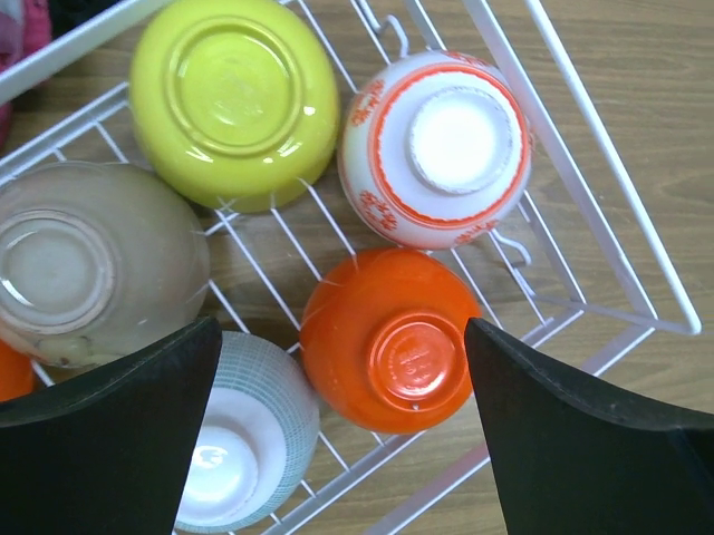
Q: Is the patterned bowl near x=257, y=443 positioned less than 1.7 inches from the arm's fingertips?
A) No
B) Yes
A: A
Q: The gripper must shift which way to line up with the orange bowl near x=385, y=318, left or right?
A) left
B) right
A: B
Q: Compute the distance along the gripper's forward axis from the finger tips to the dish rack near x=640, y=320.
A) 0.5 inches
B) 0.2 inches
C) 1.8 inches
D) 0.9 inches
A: C
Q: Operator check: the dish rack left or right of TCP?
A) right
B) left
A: A
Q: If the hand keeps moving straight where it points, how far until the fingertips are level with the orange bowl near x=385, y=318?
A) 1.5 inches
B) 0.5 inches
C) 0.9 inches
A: A
